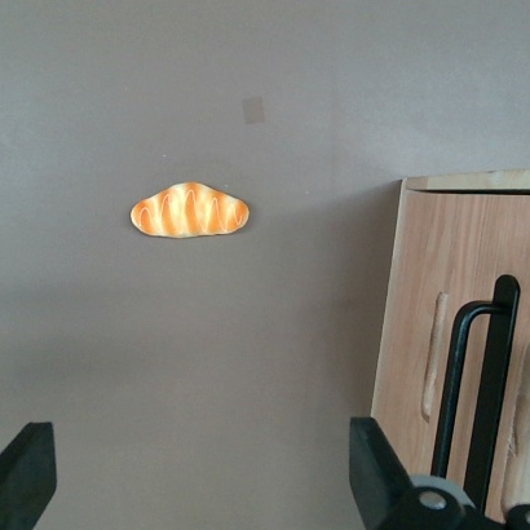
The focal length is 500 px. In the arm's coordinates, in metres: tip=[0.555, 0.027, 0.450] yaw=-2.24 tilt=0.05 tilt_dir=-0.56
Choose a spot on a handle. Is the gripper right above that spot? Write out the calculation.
Handle: pixel (500, 307)
Going straight down, the gripper lands at: (226, 244)
Error right in the image ~ 0.196 m
Error up in the image ~ -0.016 m
Image right, in the arm's axes = (cos(yaw), sin(yaw)) = (cos(-2.24), sin(-2.24)) = (-0.620, -0.784)
Image up, in the arm's axes = (-sin(yaw), cos(yaw)) = (0.784, -0.620)
Move = error right * image right + error up * image up = 0.196 * (-0.620, -0.784) + (-0.016) * (0.784, -0.620) = (-0.134, -0.144) m
Goal = tip + move = (0.555, 0.027) + (-0.134, -0.144) = (0.421, -0.117) m
Length of the move = sqrt((-0.134)**2 + (-0.144)**2) = 0.197 m
Lined up (within 0.02 m)? 0.197 >= 0.02, so no
